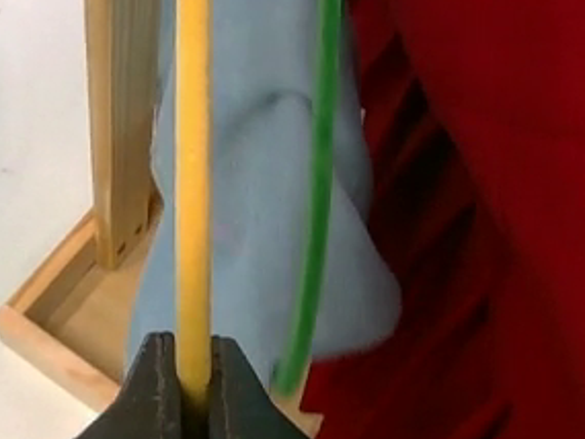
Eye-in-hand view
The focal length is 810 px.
The range from the camera to point 222,142 is 274 mm.
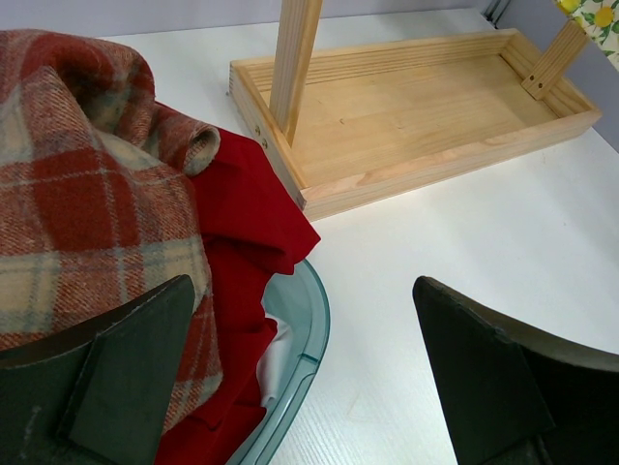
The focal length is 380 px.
The range from the camera to point 453,276 is 462 mm.
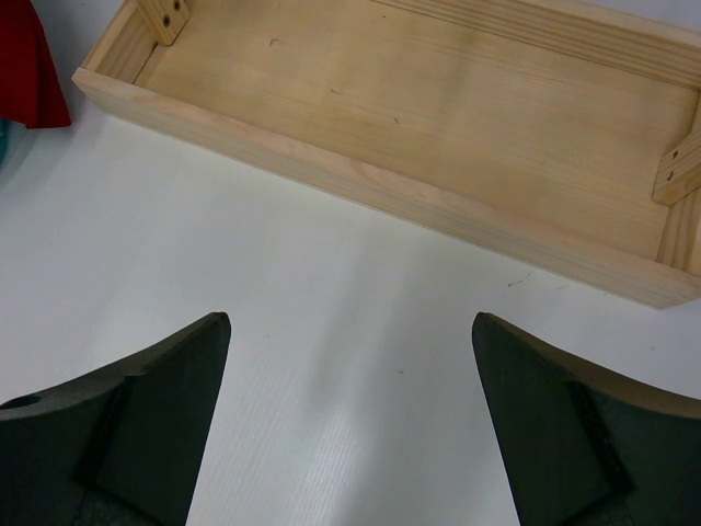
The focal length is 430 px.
The range from the camera to point 322,216 is 400 mm.
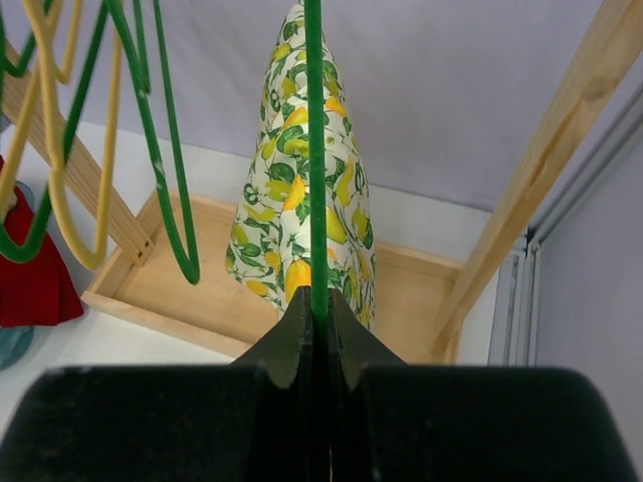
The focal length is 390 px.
The range from the camera to point 504,100 is 530 mm.
